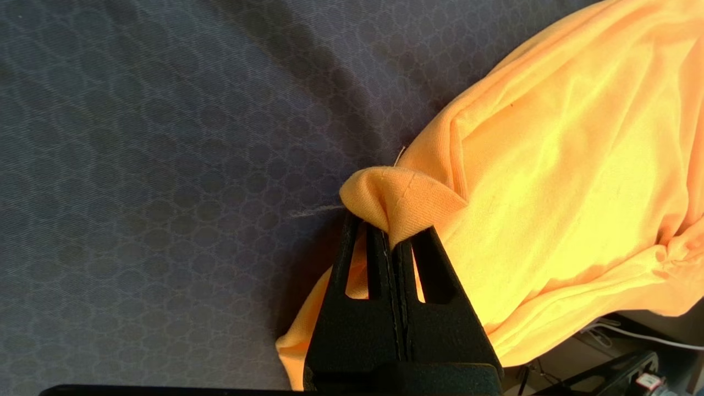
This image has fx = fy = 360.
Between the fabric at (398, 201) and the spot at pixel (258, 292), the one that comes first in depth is the fabric at (398, 201).
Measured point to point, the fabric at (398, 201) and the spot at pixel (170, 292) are 7.4 centimeters apart.
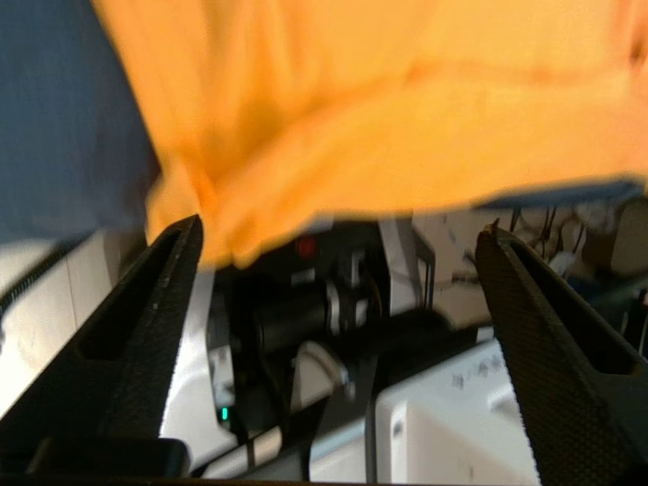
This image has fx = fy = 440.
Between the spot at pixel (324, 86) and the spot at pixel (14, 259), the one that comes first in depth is the spot at pixel (324, 86).
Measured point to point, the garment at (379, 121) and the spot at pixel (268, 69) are 6.6 centimeters apart.
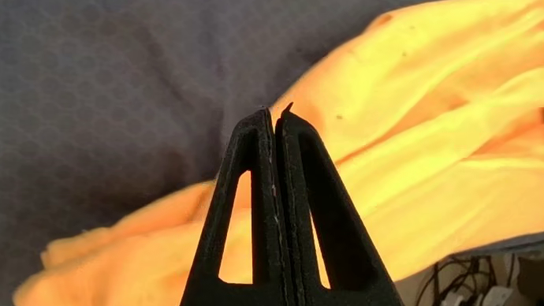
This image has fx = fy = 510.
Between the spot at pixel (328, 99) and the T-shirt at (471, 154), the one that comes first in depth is the spot at pixel (328, 99).
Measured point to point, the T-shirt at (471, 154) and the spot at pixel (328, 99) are 13.5 centimeters apart.
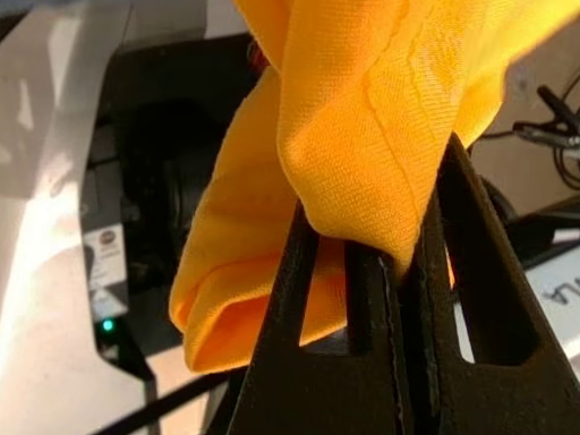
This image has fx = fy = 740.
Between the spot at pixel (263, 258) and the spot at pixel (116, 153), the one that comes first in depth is the spot at pixel (263, 258).
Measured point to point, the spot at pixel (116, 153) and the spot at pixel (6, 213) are 10.0 centimeters apart.
